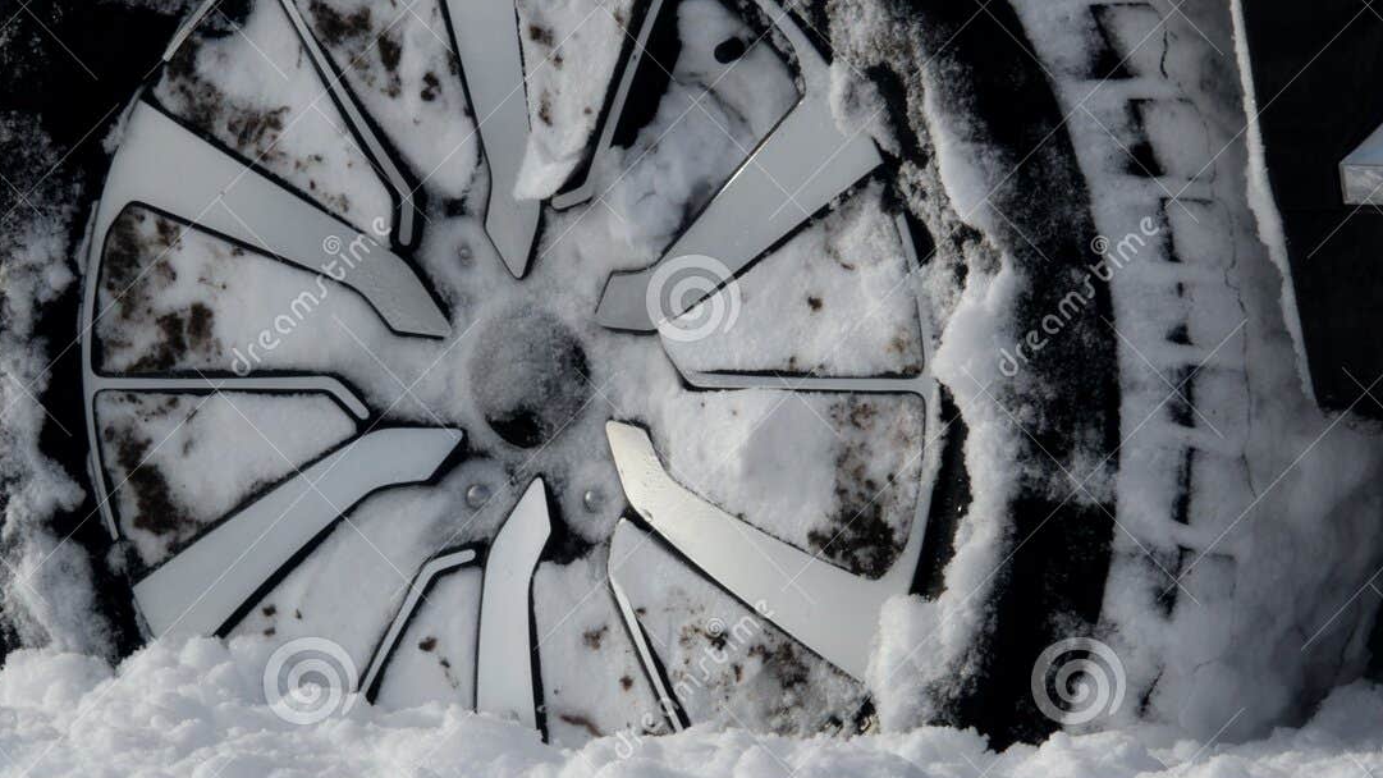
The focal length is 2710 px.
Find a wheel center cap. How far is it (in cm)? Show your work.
Position in the image: (529, 375)
Edges: (513, 314), (543, 443)
Size in the image = sqrt((543 - 513)^2 + (443 - 314)^2) = 132 px
True size: about 6.9 cm
Depth = focal length * true size / size in the image = 2710 * 6.9 / 132 = 141.7 cm
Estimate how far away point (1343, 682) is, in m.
1.346
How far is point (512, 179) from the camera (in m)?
1.391
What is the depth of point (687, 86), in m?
1.339
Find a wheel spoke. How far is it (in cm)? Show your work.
Position in the image: (256, 218)
Edges: (120, 149), (448, 324)
Size in the image = sqrt((448 - 120)^2 + (324 - 149)^2) = 372 px
True size: about 19.9 cm
Depth = focal length * true size / size in the image = 2710 * 19.9 / 372 = 145.0 cm
